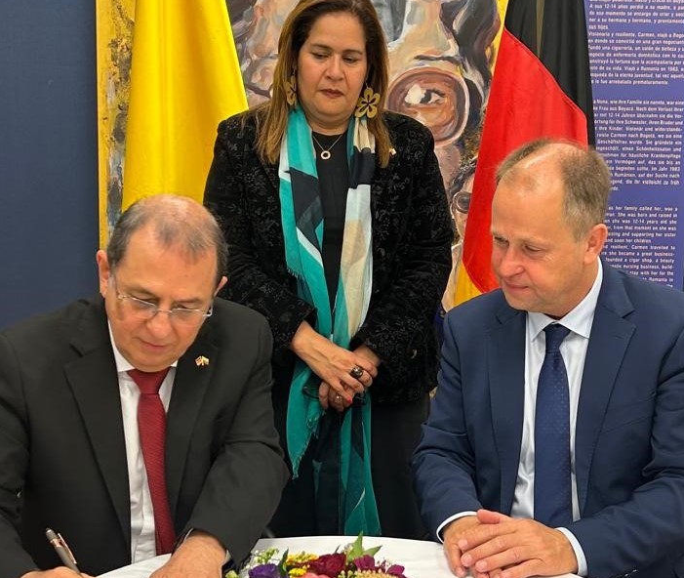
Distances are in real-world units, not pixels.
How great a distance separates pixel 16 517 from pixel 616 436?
127 centimetres

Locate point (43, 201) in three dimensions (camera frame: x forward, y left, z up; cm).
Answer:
(416, 115, 34)

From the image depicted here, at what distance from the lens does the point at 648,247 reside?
14.0ft

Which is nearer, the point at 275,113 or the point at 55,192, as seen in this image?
the point at 275,113

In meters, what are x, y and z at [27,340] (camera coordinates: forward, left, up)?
(2.20, 0.64, -0.10)

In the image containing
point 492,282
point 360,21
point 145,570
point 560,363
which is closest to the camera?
point 145,570

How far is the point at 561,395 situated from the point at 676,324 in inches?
11.7

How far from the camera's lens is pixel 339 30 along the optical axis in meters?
2.96

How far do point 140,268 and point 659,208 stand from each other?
2727mm

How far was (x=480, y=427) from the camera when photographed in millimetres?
2466

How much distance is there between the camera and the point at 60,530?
7.24 feet

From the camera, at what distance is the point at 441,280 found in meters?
3.13

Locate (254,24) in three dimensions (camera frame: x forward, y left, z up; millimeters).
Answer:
(4055, 329, 988)

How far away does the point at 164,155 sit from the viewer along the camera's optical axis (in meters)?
3.77

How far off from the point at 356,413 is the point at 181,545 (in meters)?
1.17

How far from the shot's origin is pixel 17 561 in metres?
1.89

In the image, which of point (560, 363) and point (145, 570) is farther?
point (560, 363)

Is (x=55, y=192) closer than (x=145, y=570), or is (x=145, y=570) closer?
(x=145, y=570)

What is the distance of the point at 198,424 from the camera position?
2.26 meters

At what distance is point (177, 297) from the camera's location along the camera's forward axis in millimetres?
2069

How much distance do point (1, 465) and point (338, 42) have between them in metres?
1.49

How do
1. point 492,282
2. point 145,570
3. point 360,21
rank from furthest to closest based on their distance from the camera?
point 492,282 → point 360,21 → point 145,570

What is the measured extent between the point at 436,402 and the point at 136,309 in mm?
842
